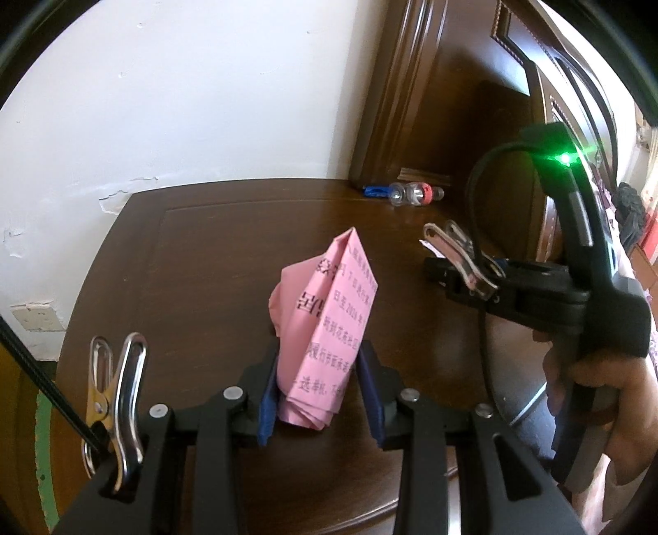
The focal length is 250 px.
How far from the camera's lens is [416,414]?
0.224 ft

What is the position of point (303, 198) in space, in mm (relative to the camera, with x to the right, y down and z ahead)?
(-17, -89, 264)

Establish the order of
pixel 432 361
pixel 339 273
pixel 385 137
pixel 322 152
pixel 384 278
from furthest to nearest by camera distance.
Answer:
pixel 322 152, pixel 385 137, pixel 384 278, pixel 432 361, pixel 339 273

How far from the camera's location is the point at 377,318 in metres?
0.161

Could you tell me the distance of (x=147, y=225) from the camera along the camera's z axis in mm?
195

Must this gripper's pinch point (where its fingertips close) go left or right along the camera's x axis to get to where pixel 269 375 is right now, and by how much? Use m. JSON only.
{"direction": "left", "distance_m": 0.018}

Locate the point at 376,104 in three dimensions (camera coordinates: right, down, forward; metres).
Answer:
(0.065, -0.202, 0.232)

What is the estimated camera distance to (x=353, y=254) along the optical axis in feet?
0.349

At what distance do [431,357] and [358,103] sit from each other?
0.288m

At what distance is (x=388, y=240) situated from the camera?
0.232 metres

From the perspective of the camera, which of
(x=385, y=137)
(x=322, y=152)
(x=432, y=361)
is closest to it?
(x=432, y=361)

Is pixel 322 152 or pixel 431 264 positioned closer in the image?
pixel 431 264

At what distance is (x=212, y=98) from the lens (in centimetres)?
20.2

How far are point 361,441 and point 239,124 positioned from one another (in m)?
0.305

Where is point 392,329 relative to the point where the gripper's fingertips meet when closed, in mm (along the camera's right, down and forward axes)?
(47, -4, 25)

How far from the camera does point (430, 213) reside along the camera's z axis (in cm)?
29.8

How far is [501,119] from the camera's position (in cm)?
22.3

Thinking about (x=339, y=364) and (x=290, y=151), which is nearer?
(x=339, y=364)

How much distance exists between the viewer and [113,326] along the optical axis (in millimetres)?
118

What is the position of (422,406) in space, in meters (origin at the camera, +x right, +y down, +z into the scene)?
(0.035, 0.042, 0.072)

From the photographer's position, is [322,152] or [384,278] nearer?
[384,278]

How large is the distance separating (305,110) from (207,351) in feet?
0.880

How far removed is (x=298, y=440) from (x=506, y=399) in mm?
140

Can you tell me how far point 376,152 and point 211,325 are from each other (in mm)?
262

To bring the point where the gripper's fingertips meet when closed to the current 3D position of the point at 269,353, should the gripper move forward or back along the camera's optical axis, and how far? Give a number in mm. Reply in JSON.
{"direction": "back", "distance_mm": 32}

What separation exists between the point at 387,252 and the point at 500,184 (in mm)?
218

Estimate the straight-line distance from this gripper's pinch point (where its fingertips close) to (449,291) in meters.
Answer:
0.080
